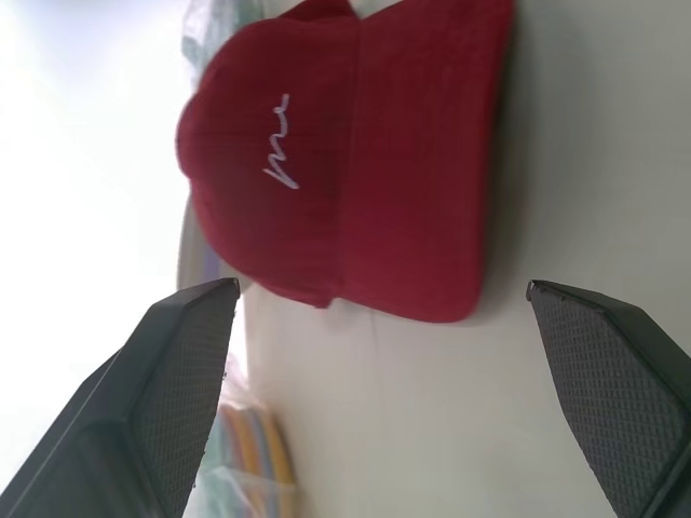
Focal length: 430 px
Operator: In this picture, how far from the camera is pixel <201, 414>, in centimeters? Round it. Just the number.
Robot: 8
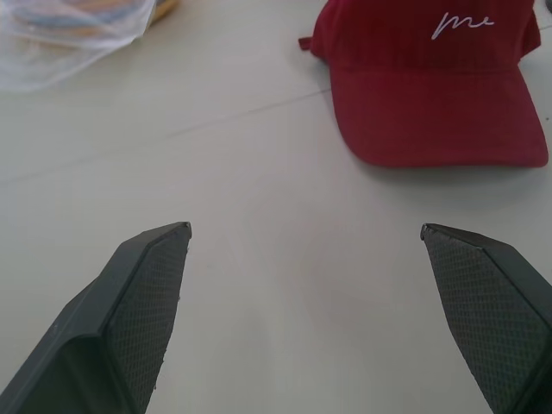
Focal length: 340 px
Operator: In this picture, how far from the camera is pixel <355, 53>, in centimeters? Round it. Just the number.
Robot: 27
